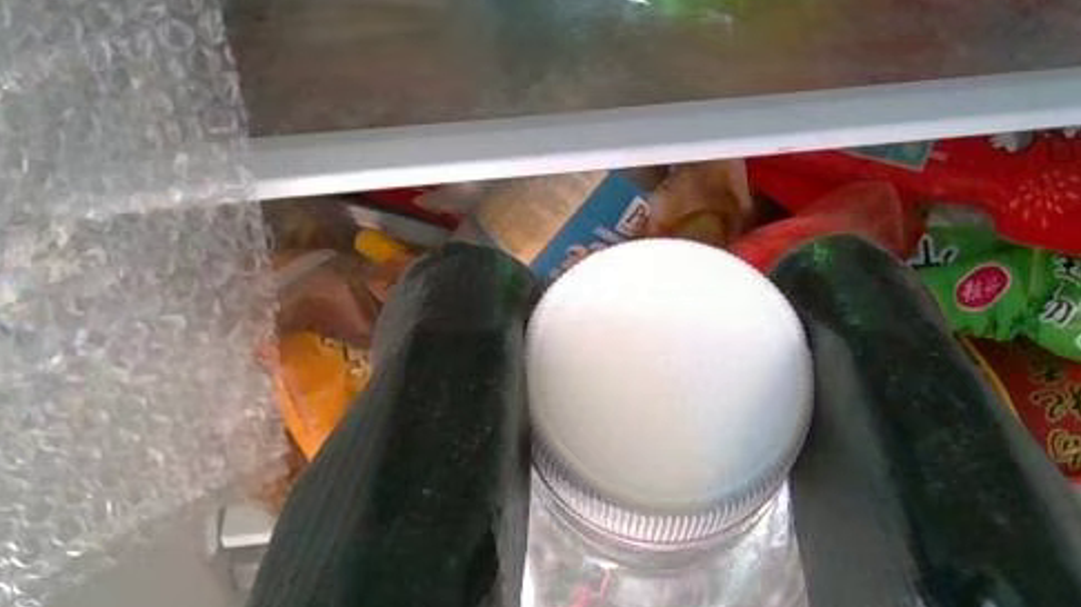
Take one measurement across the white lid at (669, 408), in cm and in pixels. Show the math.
True span ~ 2.6 cm
Edges: (669, 241), (669, 514)
Apparent span = 514 - 241 = 273 px
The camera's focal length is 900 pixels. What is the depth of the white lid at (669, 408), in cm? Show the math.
Distance from the camera = focal length * true span / apparent span = 900 * 2.6 / 273 = 8.6 cm
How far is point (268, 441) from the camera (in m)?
0.332
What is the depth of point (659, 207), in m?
0.503
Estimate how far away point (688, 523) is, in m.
0.080
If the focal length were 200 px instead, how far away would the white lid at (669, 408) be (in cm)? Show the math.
Distance from the camera = focal length * true span / apparent span = 200 * 2.6 / 273 = 1.9 cm
